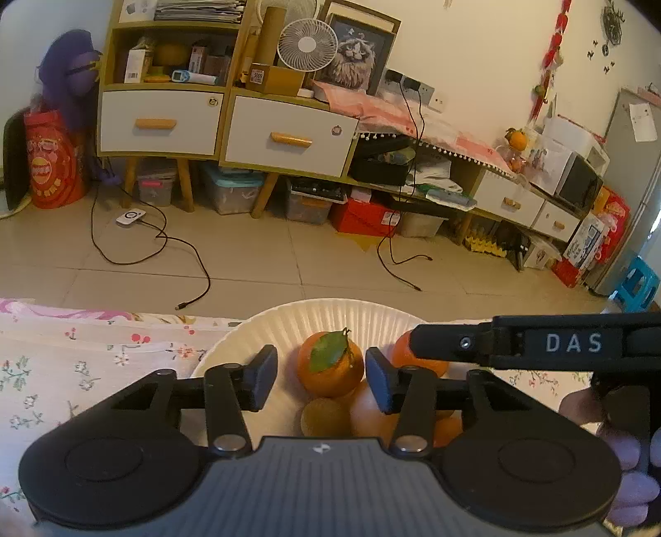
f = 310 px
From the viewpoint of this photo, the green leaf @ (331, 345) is 0.158 meters away.
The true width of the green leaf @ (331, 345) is 0.015 meters.
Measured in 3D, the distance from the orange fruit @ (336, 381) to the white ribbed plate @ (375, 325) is 0.066 meters.
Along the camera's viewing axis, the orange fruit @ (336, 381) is 0.154 meters out.
